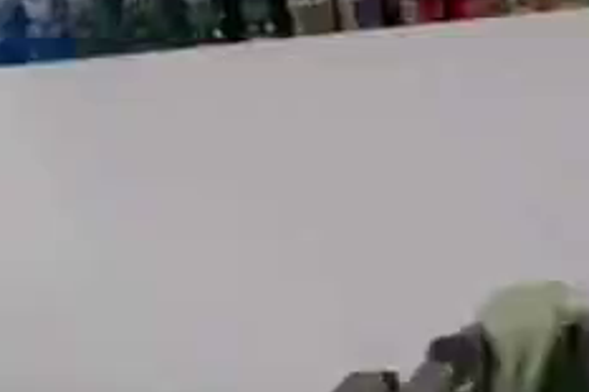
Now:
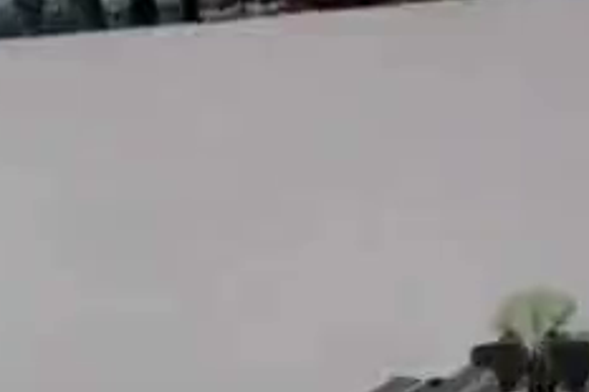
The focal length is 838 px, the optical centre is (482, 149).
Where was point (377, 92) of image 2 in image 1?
[459, 172]
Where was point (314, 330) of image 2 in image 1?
out of view
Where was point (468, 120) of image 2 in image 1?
out of view
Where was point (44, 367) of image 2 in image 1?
out of view
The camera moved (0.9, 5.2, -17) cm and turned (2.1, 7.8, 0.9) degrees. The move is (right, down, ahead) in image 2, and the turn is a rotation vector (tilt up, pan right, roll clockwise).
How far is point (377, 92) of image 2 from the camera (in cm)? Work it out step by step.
In image 1: (459, 172)
Lens distortion: small
Corrected for the turn = (459, 172) rotated by (-2.1, -7.8, -0.9) degrees = (344, 205)
Parallax in y = 205 − 92 = 113 px
Pixels from centre = 205 − 149 = 56 px
Depth = (focal length × move down − pixels from centre × move ahead) ÷ parallax = (838 × 5.2 − 56 × (-17)) ÷ 113 = (4357.6 − (-952)) ÷ 113 = 5309.6 ÷ 113 = 47.0 cm
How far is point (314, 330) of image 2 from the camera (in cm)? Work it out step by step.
In image 1: out of view, so can't triangulate
Estimated depth ≈ 31.3 cm
